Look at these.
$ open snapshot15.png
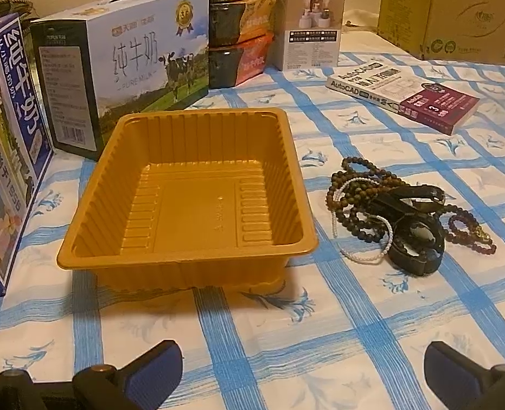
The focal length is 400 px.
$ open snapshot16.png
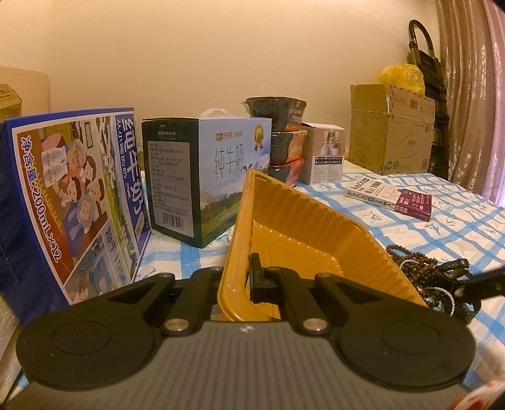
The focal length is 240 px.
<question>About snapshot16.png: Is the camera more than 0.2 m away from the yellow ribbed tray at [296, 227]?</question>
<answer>yes</answer>
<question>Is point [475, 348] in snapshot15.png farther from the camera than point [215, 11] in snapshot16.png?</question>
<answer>no</answer>
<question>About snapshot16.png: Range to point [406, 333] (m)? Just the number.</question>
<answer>0.046</answer>
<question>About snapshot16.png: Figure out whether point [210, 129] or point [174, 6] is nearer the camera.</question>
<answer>point [210, 129]</answer>
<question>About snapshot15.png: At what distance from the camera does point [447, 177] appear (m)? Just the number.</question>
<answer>0.501</answer>
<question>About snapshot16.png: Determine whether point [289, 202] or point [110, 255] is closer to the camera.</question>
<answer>point [110, 255]</answer>
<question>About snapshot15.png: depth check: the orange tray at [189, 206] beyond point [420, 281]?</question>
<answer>yes</answer>
